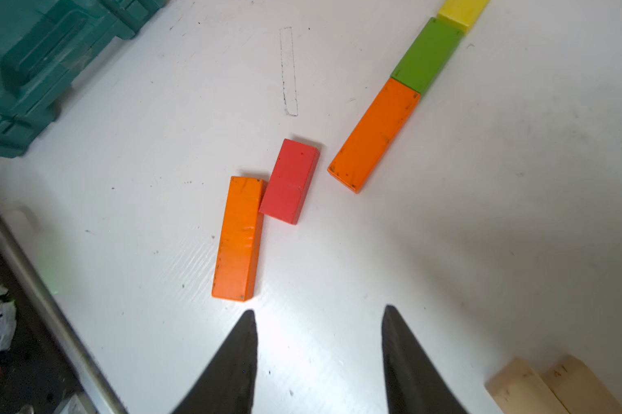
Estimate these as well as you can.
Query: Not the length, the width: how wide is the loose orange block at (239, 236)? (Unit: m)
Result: approx. 0.032 m
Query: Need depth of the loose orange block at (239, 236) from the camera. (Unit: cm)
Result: approx. 21.6 cm
